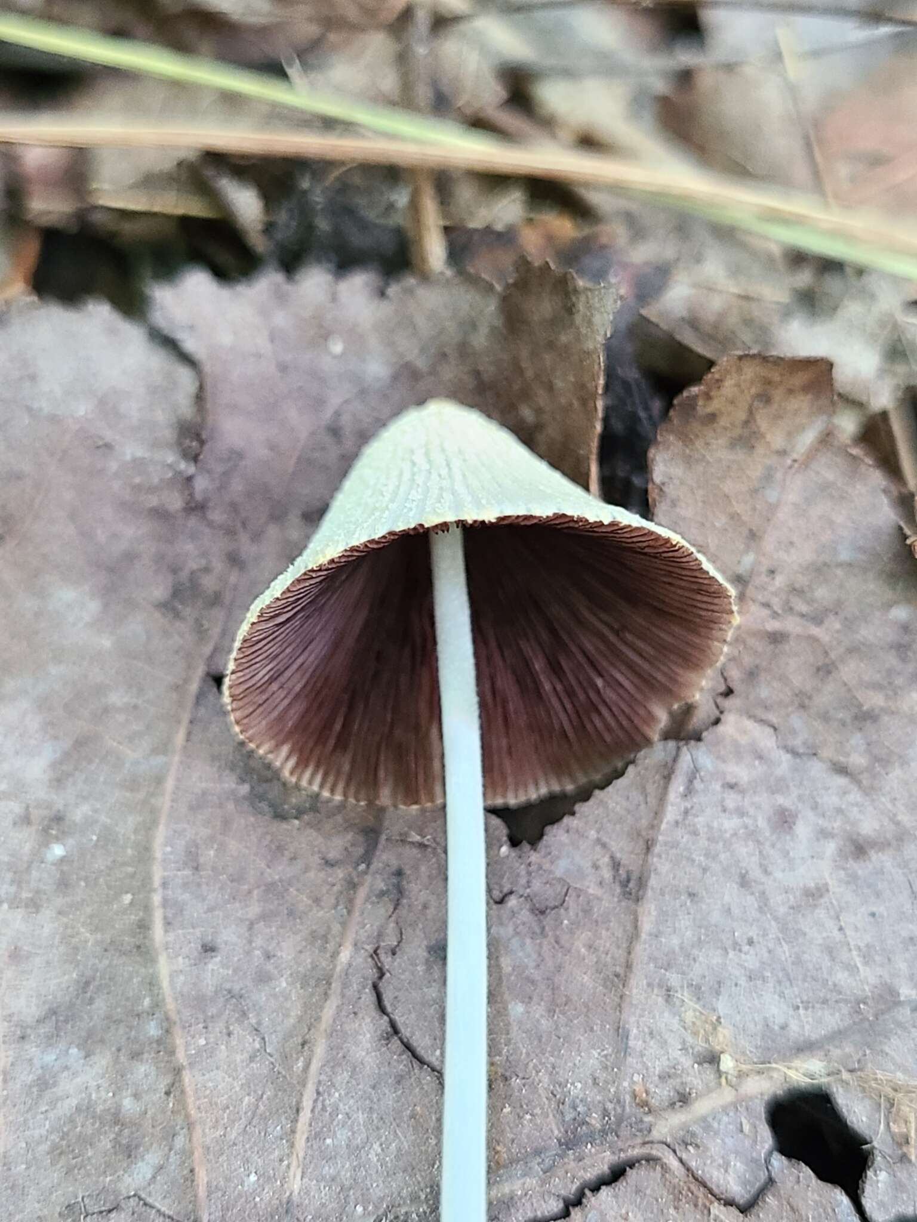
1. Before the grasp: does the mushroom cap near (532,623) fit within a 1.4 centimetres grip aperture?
No.
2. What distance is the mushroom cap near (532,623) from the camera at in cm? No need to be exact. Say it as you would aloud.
Eight centimetres.
